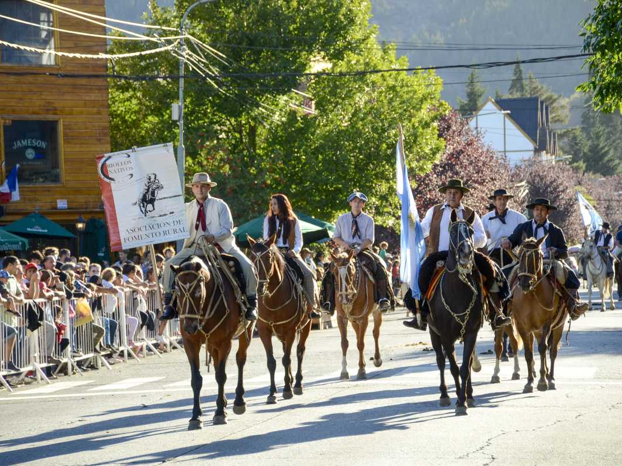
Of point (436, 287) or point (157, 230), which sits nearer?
point (436, 287)

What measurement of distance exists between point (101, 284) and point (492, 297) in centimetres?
972

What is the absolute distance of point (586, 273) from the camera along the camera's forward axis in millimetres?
31817

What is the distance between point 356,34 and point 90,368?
70.4 ft

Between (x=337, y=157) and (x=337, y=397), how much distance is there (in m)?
23.0

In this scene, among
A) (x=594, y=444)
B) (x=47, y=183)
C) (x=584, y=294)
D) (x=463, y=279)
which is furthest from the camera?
(x=584, y=294)

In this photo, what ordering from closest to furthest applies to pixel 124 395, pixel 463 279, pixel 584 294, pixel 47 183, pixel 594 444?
1. pixel 594 444
2. pixel 463 279
3. pixel 124 395
4. pixel 47 183
5. pixel 584 294

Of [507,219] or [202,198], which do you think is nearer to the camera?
[202,198]

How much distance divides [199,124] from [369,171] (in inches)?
247

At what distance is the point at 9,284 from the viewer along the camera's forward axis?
16.4 meters

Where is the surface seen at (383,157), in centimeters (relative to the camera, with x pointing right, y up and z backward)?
(260, 270, -3622)

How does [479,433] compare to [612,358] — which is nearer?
[479,433]

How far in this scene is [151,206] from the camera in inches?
616

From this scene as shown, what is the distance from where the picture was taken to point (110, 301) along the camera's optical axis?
1942 centimetres

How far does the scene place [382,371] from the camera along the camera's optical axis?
15745 mm

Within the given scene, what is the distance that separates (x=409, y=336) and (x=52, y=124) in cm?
1668

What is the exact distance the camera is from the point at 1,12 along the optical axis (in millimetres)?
33096

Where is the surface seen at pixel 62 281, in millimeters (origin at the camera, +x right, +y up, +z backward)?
(-4500, -878, -18448)

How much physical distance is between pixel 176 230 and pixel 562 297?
5818mm

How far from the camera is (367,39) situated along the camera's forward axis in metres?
37.6

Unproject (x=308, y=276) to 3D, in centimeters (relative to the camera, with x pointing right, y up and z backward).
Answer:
(-3, -59, -1392)

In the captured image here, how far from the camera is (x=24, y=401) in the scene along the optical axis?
14191 mm

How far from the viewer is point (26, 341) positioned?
16.6 meters
